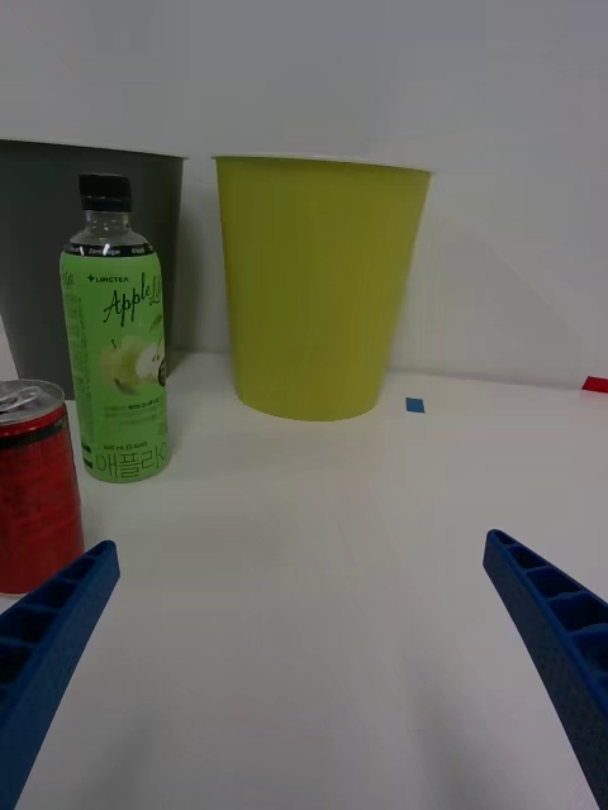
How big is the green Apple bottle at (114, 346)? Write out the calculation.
Physical size ≈ 20.5 cm
Opposite edges: (106, 175), (121, 481)
Size in pixels = √((121 − 106)² + (481 − 175)²) = 306 px
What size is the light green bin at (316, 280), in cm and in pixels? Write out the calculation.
Physical size ≈ 22.9 cm
Opposite edges: (310, 420), (324, 159)
Size in pixels = √((324 − 310)² + (420 − 159)²) = 261 px
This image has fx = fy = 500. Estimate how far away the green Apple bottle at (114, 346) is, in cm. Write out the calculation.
Distance from the camera = focal length × physical size / size in pixels = 500 × 20.5 / 306 = 33.5 cm
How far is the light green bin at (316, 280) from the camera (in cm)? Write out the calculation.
Distance from the camera = focal length × physical size / size in pixels = 500 × 22.9 / 261 = 43.9 cm
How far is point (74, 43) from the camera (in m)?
0.520
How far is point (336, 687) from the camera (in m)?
0.229
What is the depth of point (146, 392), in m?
0.343
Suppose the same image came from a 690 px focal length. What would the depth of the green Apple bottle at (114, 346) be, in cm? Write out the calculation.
Distance from the camera = focal length × physical size / size in pixels = 690 × 20.5 / 306 = 46.2 cm
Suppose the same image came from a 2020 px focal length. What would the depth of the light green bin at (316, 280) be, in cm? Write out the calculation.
Distance from the camera = focal length × physical size / size in pixels = 2020 × 22.9 / 261 = 177.2 cm
